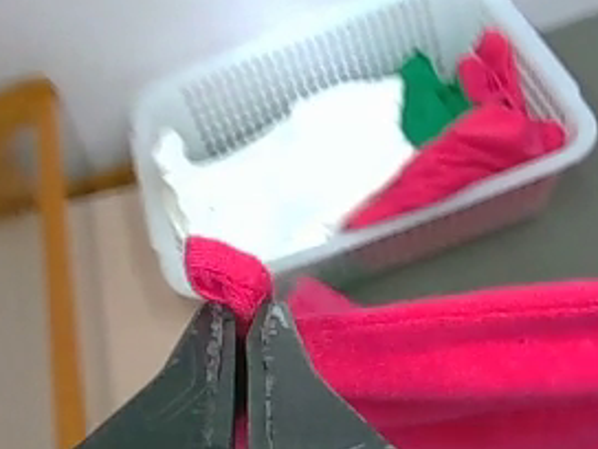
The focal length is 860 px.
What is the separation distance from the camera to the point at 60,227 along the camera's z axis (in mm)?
652

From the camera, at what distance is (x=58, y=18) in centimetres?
74.1

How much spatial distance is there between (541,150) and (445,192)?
0.084 metres

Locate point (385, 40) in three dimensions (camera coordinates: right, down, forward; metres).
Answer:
(0.081, -0.175, 0.821)

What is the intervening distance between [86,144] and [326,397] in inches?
31.07

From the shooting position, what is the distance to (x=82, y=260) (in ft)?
2.534

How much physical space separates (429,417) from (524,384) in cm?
2.0

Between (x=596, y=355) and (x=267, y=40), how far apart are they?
678mm

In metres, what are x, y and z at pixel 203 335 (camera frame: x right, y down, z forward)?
(-0.014, 0.016, 0.124)

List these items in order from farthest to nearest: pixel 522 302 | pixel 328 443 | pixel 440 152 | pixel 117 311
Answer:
pixel 117 311
pixel 440 152
pixel 522 302
pixel 328 443

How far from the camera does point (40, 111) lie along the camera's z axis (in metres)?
0.745

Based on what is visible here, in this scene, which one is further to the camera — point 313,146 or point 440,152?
point 313,146

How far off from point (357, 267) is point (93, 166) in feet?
1.043

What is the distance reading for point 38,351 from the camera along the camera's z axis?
0.711 meters

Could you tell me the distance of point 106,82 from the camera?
2.638 ft

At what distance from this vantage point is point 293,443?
86 mm

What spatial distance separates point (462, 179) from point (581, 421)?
0.468 m

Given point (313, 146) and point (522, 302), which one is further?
point (313, 146)

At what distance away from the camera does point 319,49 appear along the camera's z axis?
2.667ft

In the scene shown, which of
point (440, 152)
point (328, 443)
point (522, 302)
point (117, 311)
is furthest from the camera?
point (117, 311)

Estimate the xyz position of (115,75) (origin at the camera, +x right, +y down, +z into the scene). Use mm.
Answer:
(-174, -141, 802)

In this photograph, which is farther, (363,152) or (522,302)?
(363,152)

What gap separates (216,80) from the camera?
812 millimetres
